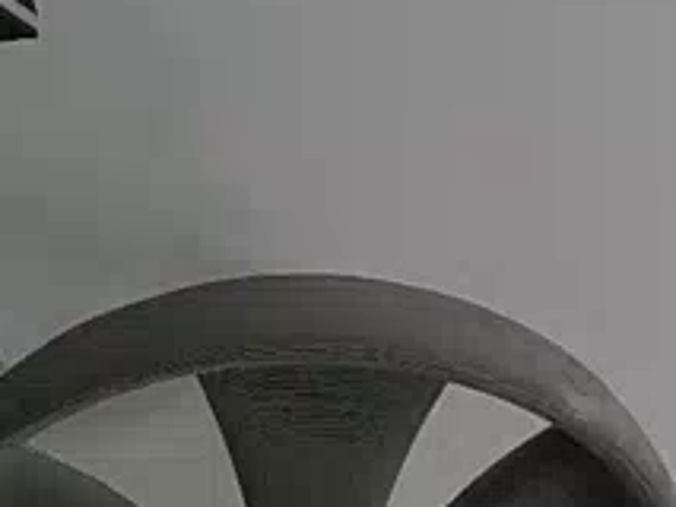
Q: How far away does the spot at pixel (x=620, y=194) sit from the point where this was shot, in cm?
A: 49.4 cm.
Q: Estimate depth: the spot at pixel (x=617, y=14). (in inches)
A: 17.7 in.
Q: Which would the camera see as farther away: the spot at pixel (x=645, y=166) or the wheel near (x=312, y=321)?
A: The spot at pixel (x=645, y=166).
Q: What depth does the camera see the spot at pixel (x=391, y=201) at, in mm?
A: 469 mm.
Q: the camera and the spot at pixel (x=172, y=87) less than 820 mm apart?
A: Yep.
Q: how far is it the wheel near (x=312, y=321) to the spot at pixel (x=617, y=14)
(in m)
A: 0.371 m.
